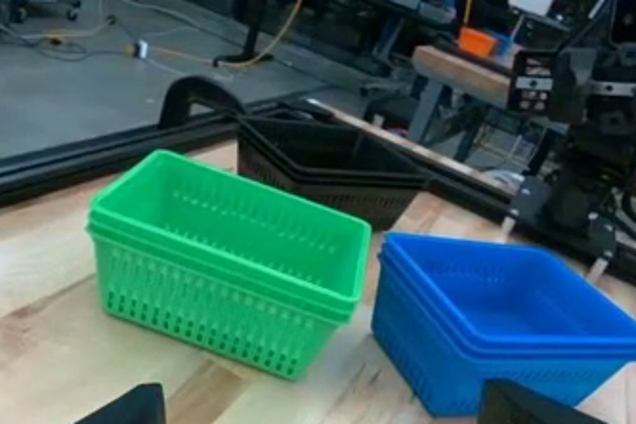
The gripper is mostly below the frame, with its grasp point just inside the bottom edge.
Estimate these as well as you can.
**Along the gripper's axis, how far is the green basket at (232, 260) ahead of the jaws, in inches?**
~8 in

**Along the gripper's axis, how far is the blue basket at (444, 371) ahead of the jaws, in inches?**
~9 in

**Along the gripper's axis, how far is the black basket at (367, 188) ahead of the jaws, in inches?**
~17 in

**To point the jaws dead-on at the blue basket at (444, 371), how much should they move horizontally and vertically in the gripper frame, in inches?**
right by 4 in and down by 4 in

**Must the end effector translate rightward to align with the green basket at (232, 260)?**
no

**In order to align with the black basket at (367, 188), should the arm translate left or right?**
right

